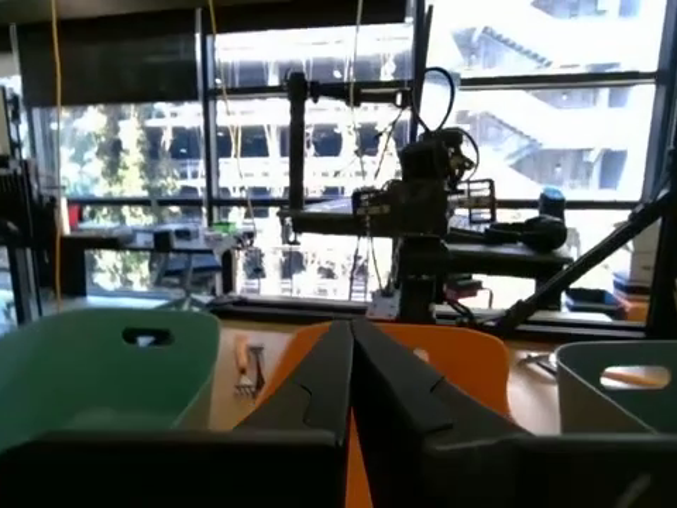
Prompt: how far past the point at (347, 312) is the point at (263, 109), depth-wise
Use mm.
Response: It's 2244 mm deeper.

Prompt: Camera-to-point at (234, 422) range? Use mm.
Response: Its depth is about 483 mm.

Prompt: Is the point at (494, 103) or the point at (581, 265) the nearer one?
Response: Going with the point at (581, 265).

